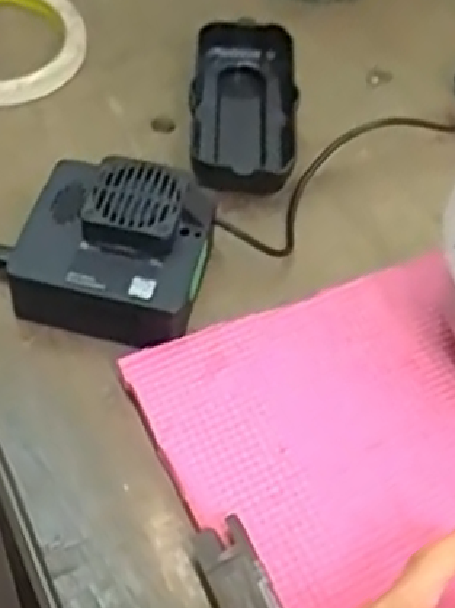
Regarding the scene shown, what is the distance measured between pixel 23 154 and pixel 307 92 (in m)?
0.147

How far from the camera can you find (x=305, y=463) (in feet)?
1.244

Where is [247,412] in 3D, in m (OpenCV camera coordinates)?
(0.008, 0.044, 0.388)

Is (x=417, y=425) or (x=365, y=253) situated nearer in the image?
(x=417, y=425)

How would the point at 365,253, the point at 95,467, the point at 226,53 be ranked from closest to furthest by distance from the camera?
the point at 95,467
the point at 365,253
the point at 226,53

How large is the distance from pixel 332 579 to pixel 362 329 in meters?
0.114

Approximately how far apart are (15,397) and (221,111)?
19.7 cm

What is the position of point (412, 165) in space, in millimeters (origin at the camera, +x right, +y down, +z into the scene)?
(96, -72, 499)

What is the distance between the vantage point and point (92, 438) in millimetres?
390

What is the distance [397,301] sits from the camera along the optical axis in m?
0.428

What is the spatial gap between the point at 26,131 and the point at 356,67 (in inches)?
7.26

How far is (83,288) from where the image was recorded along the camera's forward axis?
1.300ft

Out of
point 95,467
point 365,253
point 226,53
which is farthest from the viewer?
point 226,53

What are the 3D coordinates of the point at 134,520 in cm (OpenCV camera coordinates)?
(-3.7, 8.5, 36.9)

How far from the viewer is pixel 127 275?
40.1 cm

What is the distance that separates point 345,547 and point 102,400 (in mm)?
117

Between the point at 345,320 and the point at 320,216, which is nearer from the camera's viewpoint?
the point at 345,320

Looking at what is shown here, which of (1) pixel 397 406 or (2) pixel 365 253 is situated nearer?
(1) pixel 397 406

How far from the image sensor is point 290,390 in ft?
1.298

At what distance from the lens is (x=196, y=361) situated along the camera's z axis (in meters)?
0.399

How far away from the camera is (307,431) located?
386 mm

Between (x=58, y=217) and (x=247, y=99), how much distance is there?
161 mm

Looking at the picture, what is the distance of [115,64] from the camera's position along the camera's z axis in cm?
52.5
